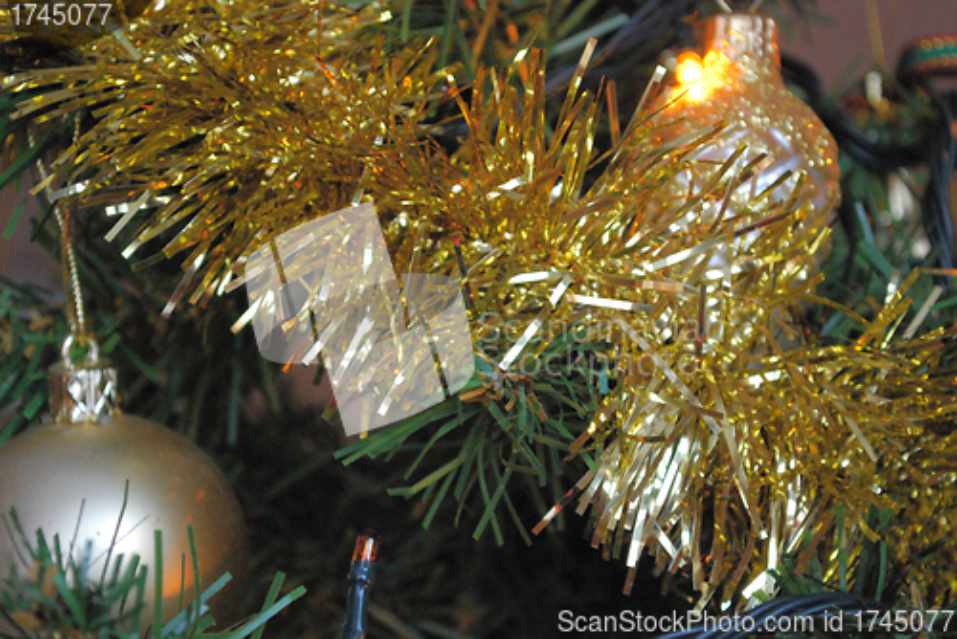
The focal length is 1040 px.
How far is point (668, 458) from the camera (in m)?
0.192
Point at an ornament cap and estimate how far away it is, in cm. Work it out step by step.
Location: (83, 385)
Edge pixels: (79, 339), (85, 421)
Span in pixels = √((85 − 79)² + (421 − 339)²) = 82 px
True span ≈ 1.8 cm
Distance from the camera = focal length × true span ÷ span in pixels = 1040 × 1.8 ÷ 82 = 22.8 cm
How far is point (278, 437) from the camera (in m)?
0.281
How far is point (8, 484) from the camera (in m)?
0.212
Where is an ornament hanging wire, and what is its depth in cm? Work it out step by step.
Location: (67, 259)
Edge pixels: (31, 129), (94, 358)
Span in pixels = √((94 − 31)² + (358 − 129)²) = 238 px
True span ≈ 5.4 cm
Distance from the camera = focal length × true span ÷ span in pixels = 1040 × 5.4 ÷ 238 = 23.6 cm
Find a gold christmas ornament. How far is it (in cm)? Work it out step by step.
Location: (749, 129)
Edge pixels: (703, 23), (810, 263)
Span in pixels = √((810 − 703)² + (263 − 23)²) = 263 px
True span ≈ 5.8 cm
Distance from the camera = focal length × true span ÷ span in pixels = 1040 × 5.8 ÷ 263 = 22.9 cm
